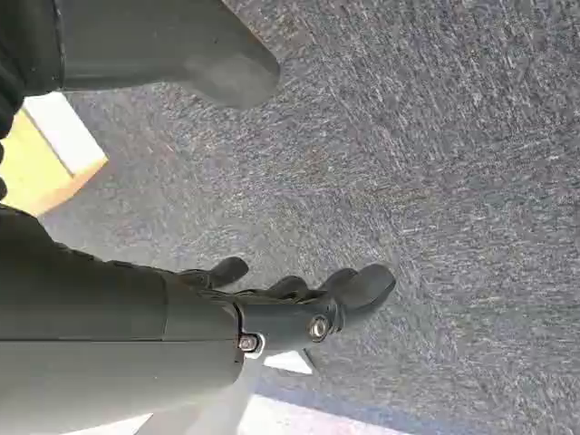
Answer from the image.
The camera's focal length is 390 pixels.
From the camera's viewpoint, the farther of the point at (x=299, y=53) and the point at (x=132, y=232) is the point at (x=132, y=232).
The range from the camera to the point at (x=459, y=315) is 84.9 centimetres.
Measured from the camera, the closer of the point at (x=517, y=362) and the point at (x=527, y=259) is the point at (x=527, y=259).
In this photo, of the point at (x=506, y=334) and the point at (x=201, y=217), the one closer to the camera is the point at (x=506, y=334).
